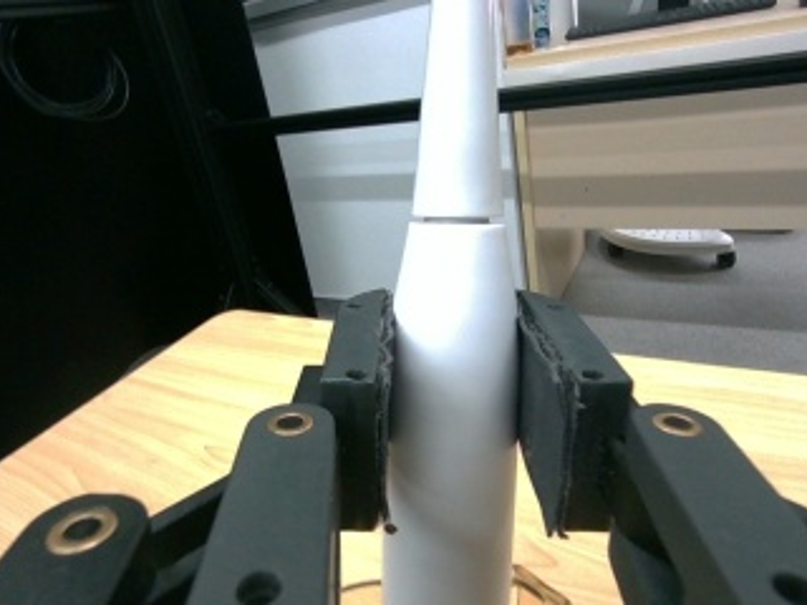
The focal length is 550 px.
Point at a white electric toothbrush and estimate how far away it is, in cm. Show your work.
Pixel: (457, 359)
Endpoints: (394, 300), (515, 305)
Size in the image = sqrt((515 - 394)^2 + (305 - 300)^2) = 121 px
Actual size ≈ 2.1 cm
Depth = focal length * actual size / size in the image = 550 * 2.1 / 121 = 9.5 cm
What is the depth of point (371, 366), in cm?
7.9
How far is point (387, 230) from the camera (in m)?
1.554
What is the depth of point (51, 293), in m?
1.183
